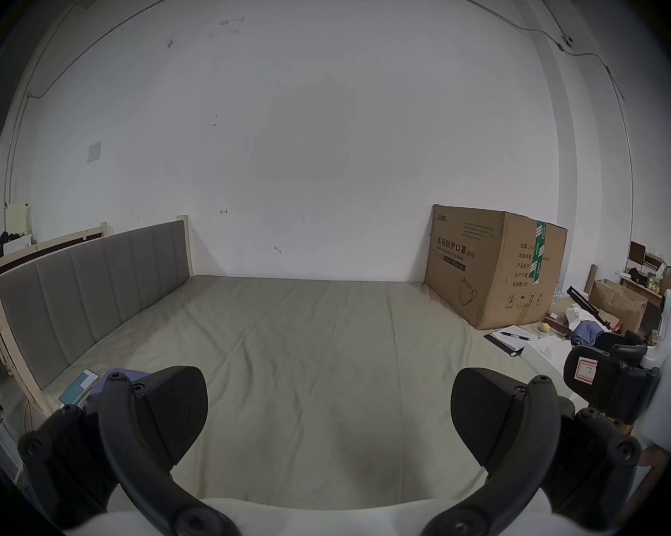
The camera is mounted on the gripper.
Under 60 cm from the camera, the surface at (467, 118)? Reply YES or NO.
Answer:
NO
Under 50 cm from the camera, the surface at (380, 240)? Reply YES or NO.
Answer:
NO
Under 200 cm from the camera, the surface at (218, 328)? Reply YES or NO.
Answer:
YES
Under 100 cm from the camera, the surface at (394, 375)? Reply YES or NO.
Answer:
YES
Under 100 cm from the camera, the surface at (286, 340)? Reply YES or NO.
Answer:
YES
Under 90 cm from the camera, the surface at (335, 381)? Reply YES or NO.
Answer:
YES
